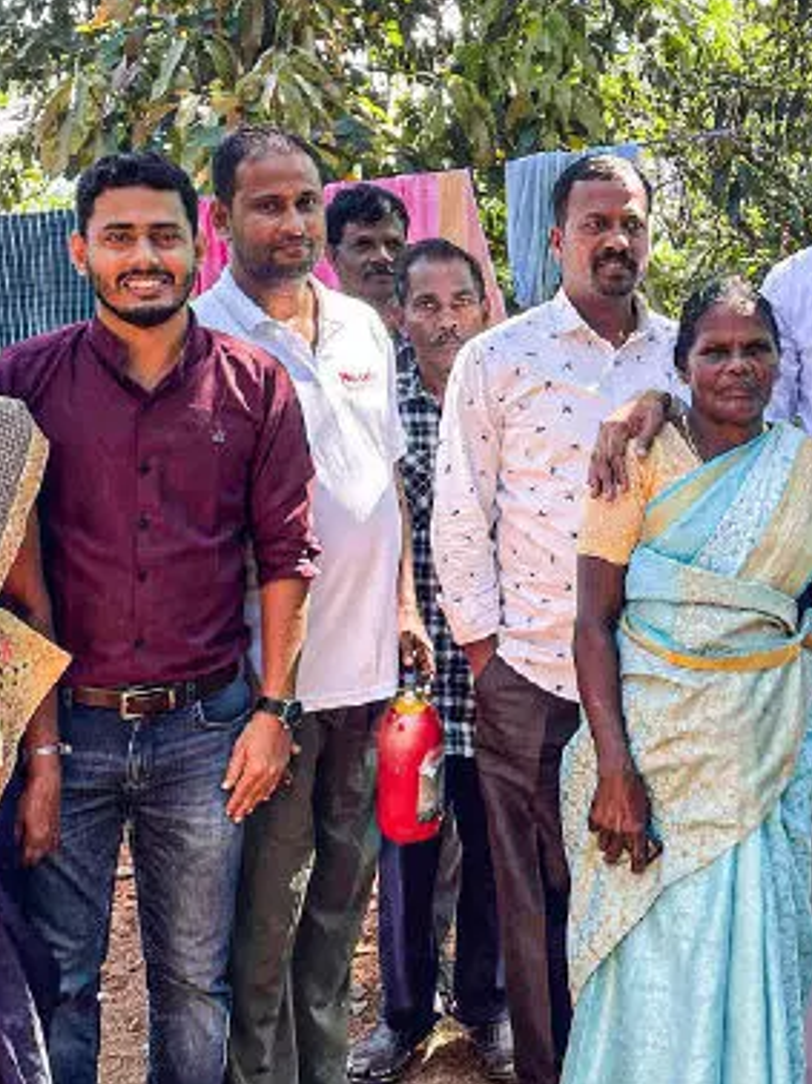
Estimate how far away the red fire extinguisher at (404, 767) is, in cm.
377.0
